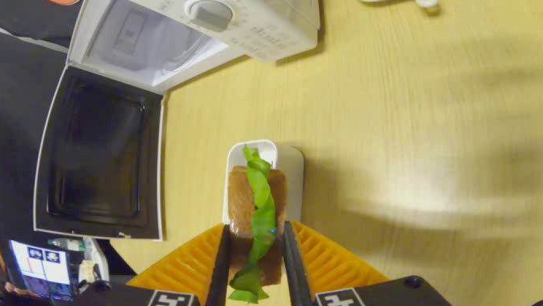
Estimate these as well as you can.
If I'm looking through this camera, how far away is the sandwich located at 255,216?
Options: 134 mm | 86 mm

134 mm

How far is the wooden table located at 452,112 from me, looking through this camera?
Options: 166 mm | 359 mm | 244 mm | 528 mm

166 mm

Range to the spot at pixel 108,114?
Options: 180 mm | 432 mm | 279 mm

432 mm

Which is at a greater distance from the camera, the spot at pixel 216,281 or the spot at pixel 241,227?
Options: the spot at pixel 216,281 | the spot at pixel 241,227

the spot at pixel 241,227

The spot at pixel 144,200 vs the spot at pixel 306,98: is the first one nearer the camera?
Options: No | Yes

No

